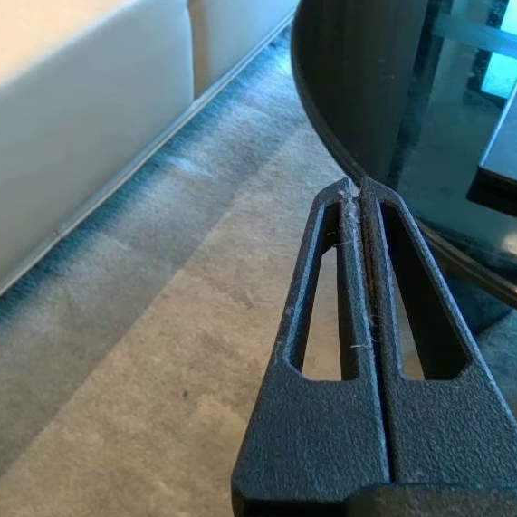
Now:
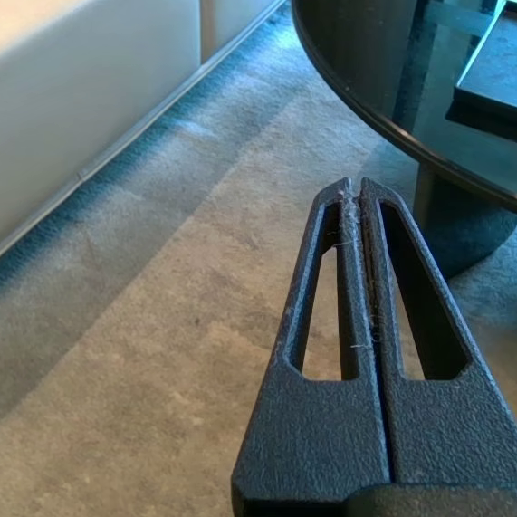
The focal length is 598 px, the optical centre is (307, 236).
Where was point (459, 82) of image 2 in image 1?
[483, 159]
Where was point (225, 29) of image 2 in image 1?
[221, 61]
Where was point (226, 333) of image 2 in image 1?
[217, 409]
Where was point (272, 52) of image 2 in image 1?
[272, 78]
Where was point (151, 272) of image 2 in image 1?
[136, 335]
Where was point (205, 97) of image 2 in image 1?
[199, 130]
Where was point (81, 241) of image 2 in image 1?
[60, 298]
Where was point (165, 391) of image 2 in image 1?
[147, 479]
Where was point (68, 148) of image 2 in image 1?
[42, 206]
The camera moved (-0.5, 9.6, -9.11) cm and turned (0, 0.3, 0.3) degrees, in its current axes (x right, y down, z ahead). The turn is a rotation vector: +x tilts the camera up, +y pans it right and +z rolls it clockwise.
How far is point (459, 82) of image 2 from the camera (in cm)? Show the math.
Same point in image 1: (483, 159)
Lens distortion: small
Corrected for the turn = (483, 159) rotated by (0, -0.3, -0.3) degrees = (479, 158)
Shift in y = 158 - 82 = 76 px
Pixels from centre = 158 - 236 = -78 px
Depth = (focal length * move down - pixels from centre * move ahead) / shift = (598 * 9.6 - (-78) * (-9.11)) / 76 = (5740.8 - 710.58) / 76 = 5030.22 / 76 = 66.2 cm
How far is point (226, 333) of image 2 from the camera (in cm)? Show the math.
Same point in image 1: (217, 409)
Lens distortion: small
Corrected for the turn = (217, 409) rotated by (0, -0.3, -0.3) degrees = (215, 410)
Shift in y = 410 - 333 = 77 px
Pixels from centre = 410 - 236 = 174 px
Depth = (focal length * move down - pixels from centre * move ahead) / shift = (598 * 9.6 - 174 * (-9.11)) / 77 = (5740.8 - (-1585.14)) / 77 = 7325.94 / 77 = 95.1 cm
